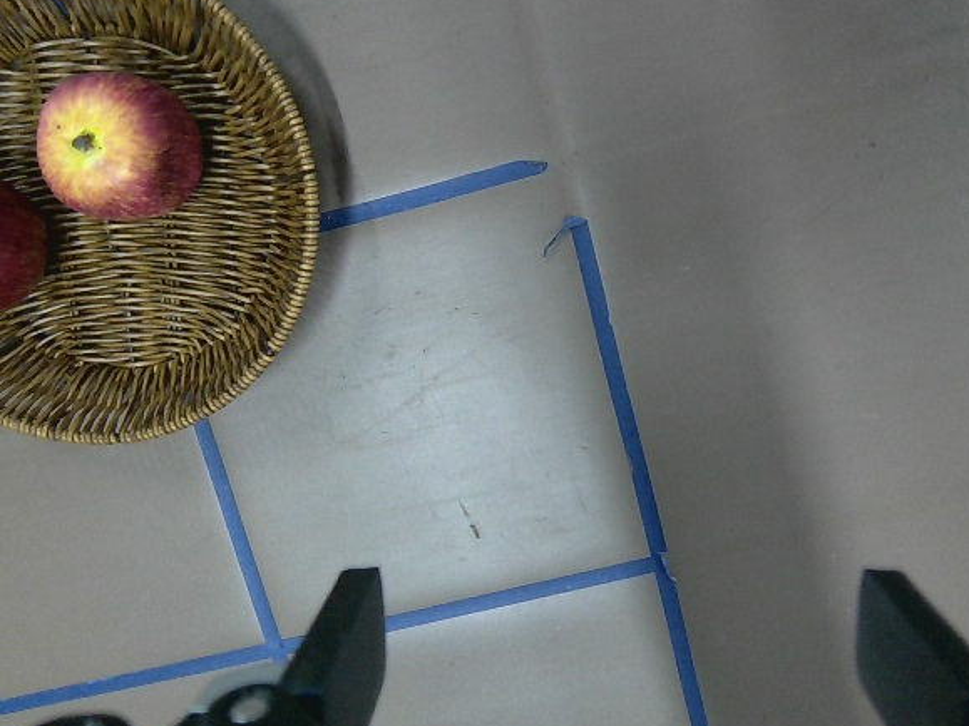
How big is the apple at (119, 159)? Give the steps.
Physical size ~ 6.7 cm
Edges: (119, 72), (119, 218)
Apparent size = 218 - 72 = 146 px
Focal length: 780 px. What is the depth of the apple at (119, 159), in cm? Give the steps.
Depth = focal length * physical size / apparent size = 780 * 6.7 / 146 = 35.8 cm
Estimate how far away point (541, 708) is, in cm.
46.5
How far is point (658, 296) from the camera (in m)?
0.423
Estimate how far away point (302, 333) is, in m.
0.433
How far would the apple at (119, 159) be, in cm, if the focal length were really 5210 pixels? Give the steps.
Depth = focal length * physical size / apparent size = 5210 * 6.7 / 146 = 239.1 cm
